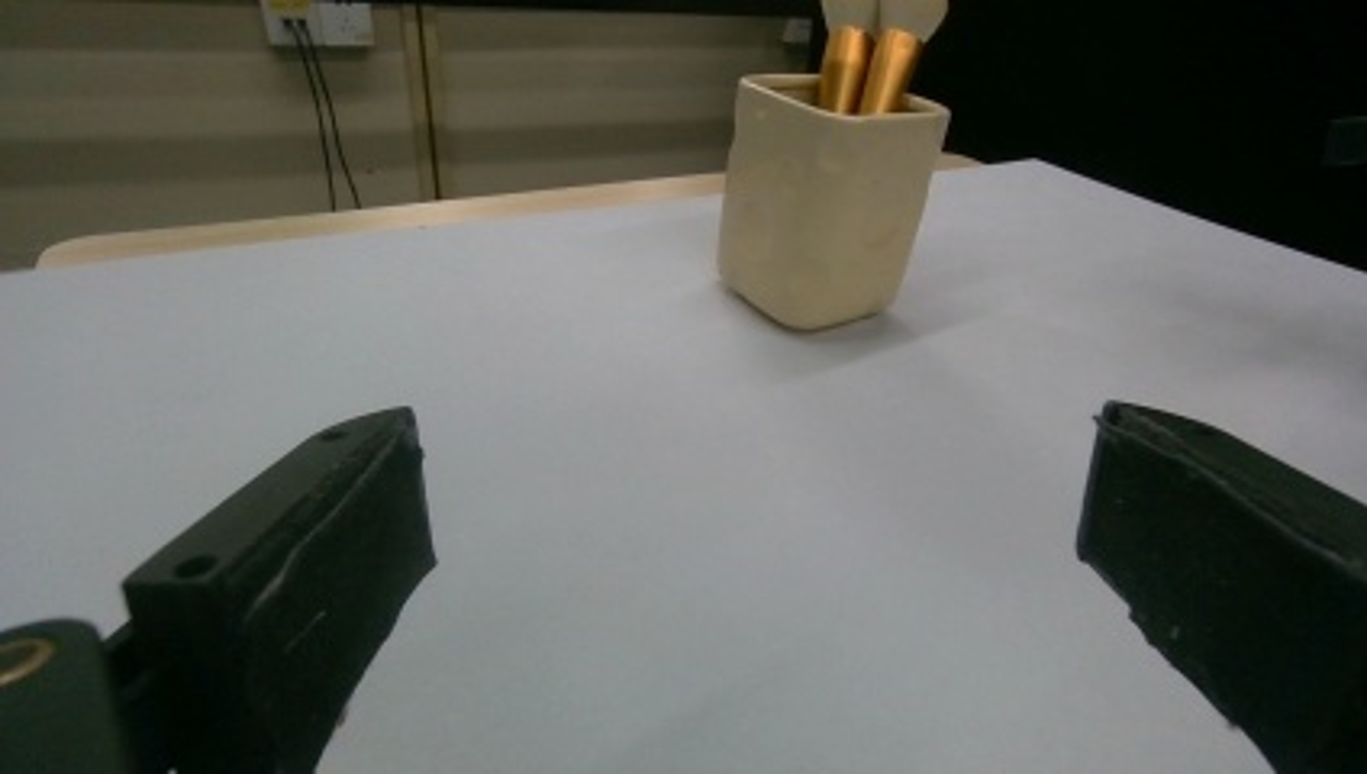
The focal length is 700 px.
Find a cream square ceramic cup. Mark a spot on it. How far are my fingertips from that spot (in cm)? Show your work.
Where the fingertips would meet: pixel (743, 434), depth ≈ 11.4 cm
Cream square ceramic cup: pixel (826, 172), depth ≈ 30.4 cm
Forward = object depth - fingertip depth = 30.4 - 11.4 = 19.0 cm
Right of the fingertips ≈ 5.2 cm
Down from the fingertips ≈ -10.1 cm
Total distance = sqrt(forward^2 + right^2 + down^2) = sqrt(19.0^2 + 5.2^2 + (-10.1)^2) = 22.1 cm
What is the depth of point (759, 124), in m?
0.32
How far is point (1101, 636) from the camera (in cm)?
21.8
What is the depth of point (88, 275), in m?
0.34
